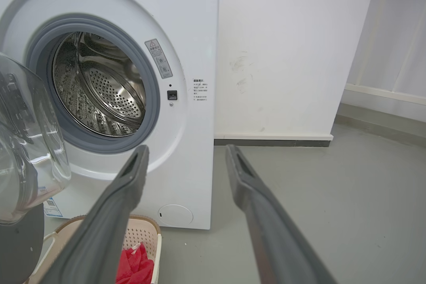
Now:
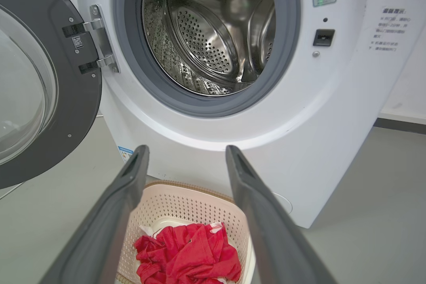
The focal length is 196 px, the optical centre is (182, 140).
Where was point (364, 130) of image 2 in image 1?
[210, 147]
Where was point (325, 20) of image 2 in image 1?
[170, 85]
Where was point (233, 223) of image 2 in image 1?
[150, 239]
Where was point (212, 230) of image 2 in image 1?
[133, 252]
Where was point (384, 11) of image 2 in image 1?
[194, 80]
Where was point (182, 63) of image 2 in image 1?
[98, 112]
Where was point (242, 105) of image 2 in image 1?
[137, 140]
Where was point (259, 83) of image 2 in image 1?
[144, 124]
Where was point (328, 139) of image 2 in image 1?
[194, 156]
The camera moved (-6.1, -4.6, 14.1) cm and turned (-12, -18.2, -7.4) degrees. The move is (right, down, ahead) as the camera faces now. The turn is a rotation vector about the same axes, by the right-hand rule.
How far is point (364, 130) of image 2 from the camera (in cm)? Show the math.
In image 1: (210, 147)
Lens distortion: too large to triangulate
Depth ≈ 29.3 cm
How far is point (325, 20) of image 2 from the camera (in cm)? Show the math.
In image 1: (170, 85)
Lens distortion: too large to triangulate
Depth ≈ 24.9 cm
